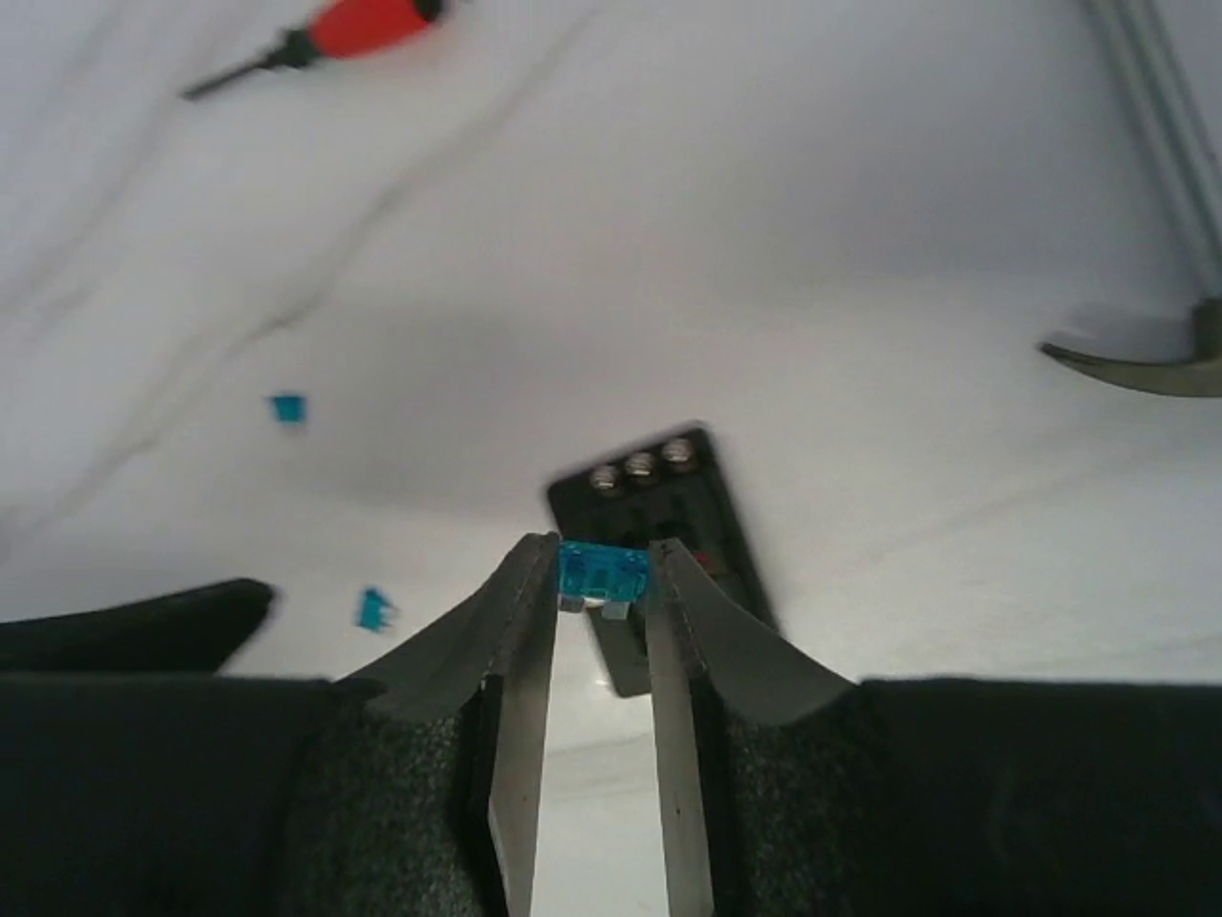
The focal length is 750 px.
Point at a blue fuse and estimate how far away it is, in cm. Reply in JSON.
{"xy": [600, 574], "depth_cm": 14.8}
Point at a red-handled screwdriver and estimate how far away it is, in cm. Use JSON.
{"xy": [298, 48], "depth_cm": 30.1}
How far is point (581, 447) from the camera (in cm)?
27.9
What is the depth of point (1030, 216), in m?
0.201
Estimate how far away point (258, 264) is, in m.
0.349
